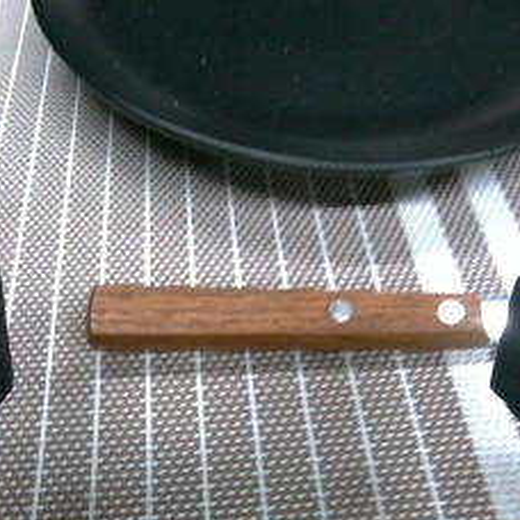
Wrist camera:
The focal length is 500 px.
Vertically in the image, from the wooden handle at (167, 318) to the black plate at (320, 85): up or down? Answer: up
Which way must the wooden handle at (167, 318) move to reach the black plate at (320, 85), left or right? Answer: right
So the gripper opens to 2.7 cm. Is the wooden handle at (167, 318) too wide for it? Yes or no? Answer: No
